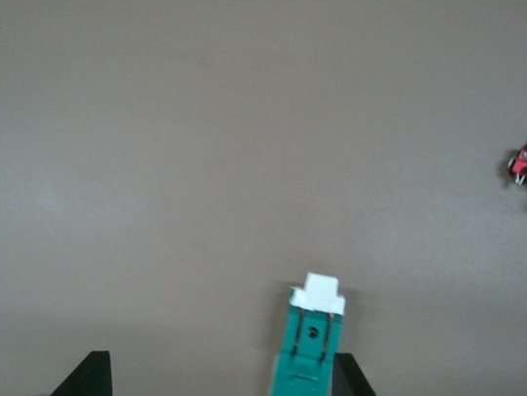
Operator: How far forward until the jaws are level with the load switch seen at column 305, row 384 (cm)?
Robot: 12.5 centimeters
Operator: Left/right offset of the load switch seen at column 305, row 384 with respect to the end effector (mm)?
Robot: 58 millimeters right
